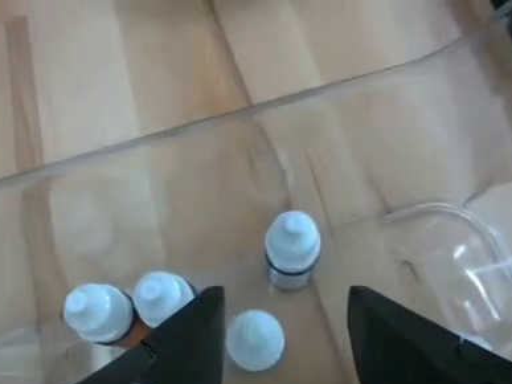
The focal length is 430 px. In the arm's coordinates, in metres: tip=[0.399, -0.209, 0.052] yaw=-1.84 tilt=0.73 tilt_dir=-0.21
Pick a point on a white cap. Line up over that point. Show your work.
White cap: pixel (254, 331)
Going straight down, the gripper lands at: (290, 340)
Offset right in the picture: about -0.012 m
Offset up in the picture: about -0.003 m
Picture right, in the arm's axes = (cos(yaw), sin(yaw)) = (cos(-1.84), sin(-1.84)) = (-0.266, -0.964)
Picture up, in the arm's axes = (-sin(yaw), cos(yaw)) = (0.964, -0.266)
Move = offset right * picture right + offset up * picture up = -0.012 * (-0.266, -0.964) + (-0.003) * (0.964, -0.266) = (0.000, 0.012) m
New position = tip + move = (0.399, -0.209) + (0.000, 0.012) = (0.399, -0.197) m
Length of the move = sqrt(0.000^2 + 0.012^2) = 0.012 m
Lined up to begin with (within 0.02 m)? 0.012 < 0.02, so yes
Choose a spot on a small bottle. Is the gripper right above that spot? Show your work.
Small bottle: pixel (293, 239)
Going straight down, the gripper lands at: (290, 340)
Offset right in the picture: about 0.000 m
Offset up in the picture: about 0.025 m
Picture right, in the arm's axes = (cos(yaw), sin(yaw)) = (cos(-1.84), sin(-1.84)) = (-0.266, -0.964)
Picture up, in the arm's axes = (-sin(yaw), cos(yaw)) = (0.964, -0.266)
Move = offset right * picture right + offset up * picture up = 0.000 * (-0.266, -0.964) + 0.025 * (0.964, -0.266) = (0.024, -0.007) m
New position = tip + move = (0.399, -0.209) + (0.024, -0.007) = (0.423, -0.216) m
Length of the move = sqrt(0.024^2 + (-0.007)^2) = 0.025 m
Lined up (within 0.02 m)? 0.025 >= 0.02, so no
